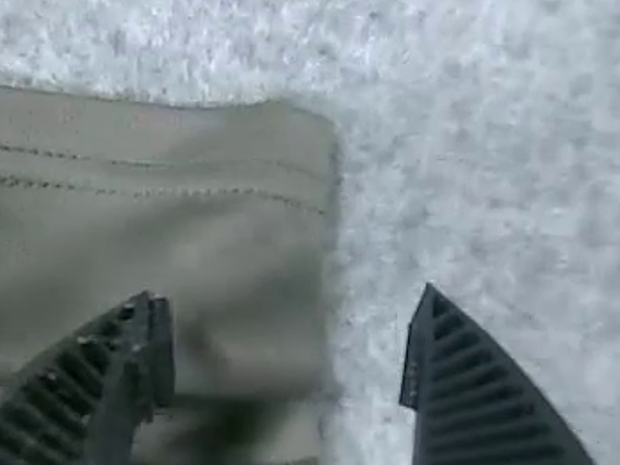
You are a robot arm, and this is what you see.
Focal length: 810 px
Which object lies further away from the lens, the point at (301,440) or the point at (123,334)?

point at (301,440)

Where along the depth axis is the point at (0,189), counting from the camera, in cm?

14.5

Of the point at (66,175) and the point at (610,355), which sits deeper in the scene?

point at (610,355)

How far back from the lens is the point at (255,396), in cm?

15.8

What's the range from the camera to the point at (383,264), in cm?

16.4

